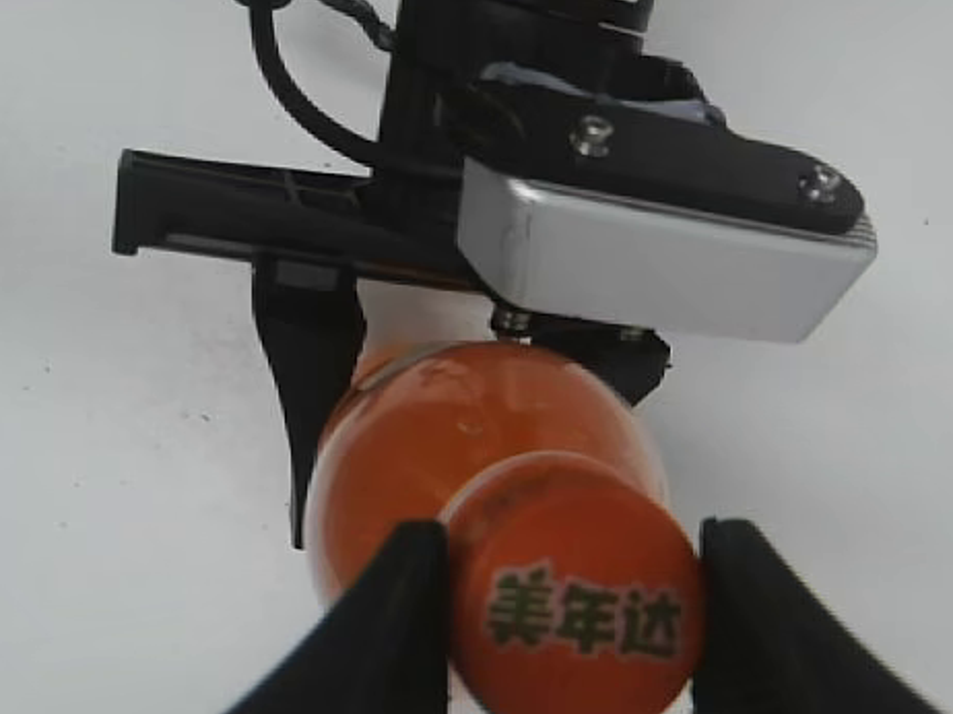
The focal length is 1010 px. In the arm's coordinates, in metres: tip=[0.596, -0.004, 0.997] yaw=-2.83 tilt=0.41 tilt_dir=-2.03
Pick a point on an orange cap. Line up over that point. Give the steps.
Orange cap: at (572, 624)
Going straight down, the gripper lands at: (576, 600)
Gap right in the image ≈ -0.005 m
Gap up in the image ≈ 0.003 m
Image right, in the arm's axes = (cos(yaw), sin(yaw)) = (cos(-2.83), sin(-2.83)) = (-0.952, -0.307)
Image up, in the arm's axes = (-sin(yaw), cos(yaw)) = (0.307, -0.952)
Move = gap right × image right + gap up × image up = -0.005 × (-0.952, -0.307) + 0.003 × (0.307, -0.952) = (0.006, -0.001) m
Goal = tip + move = (0.596, -0.004) + (0.006, -0.001) = (0.602, -0.005) m
Distance to move = √(0.006² + (-0.001)²) = 0.006 m
Lined up before moving (within 0.02 m)? 0.006 < 0.02, so yes
